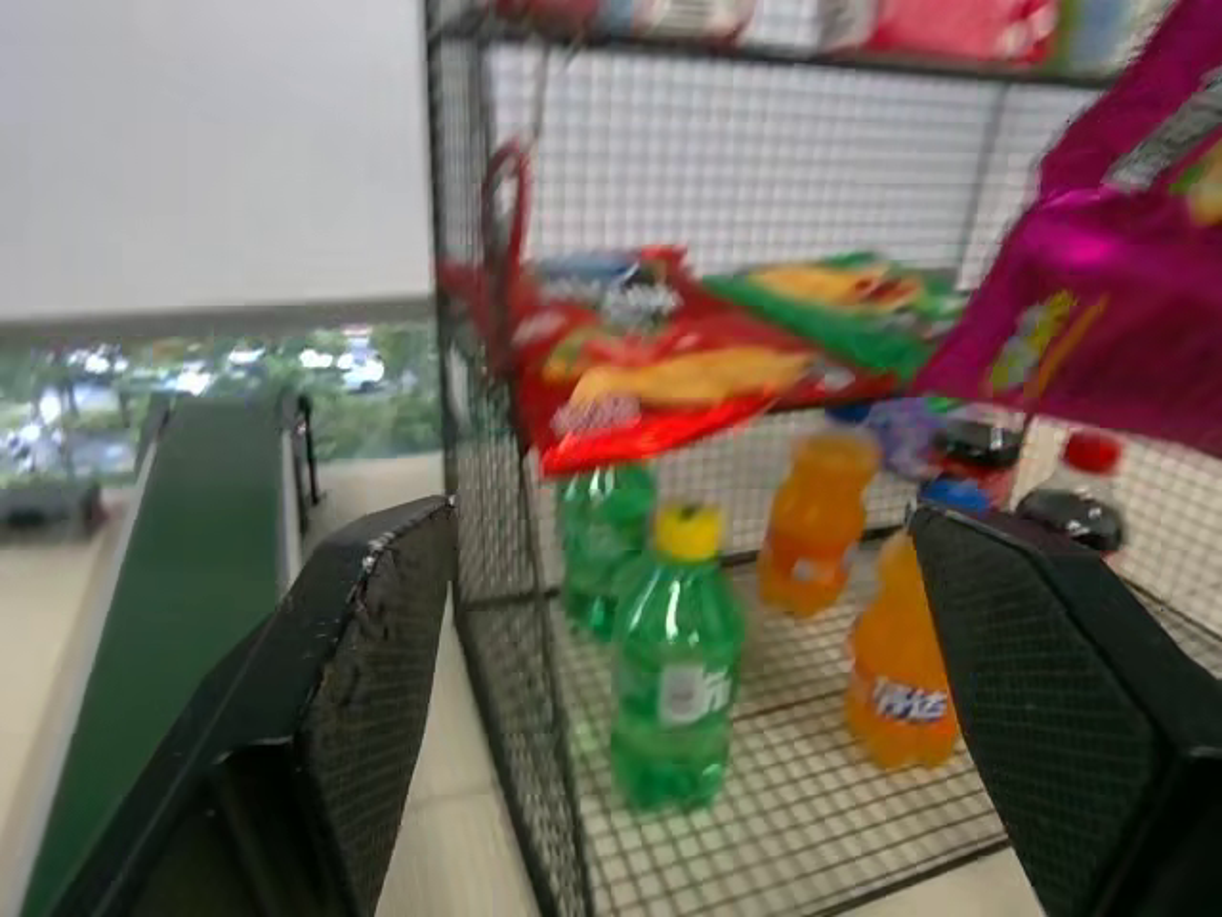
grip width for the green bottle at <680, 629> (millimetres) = 53
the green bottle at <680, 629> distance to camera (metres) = 0.317
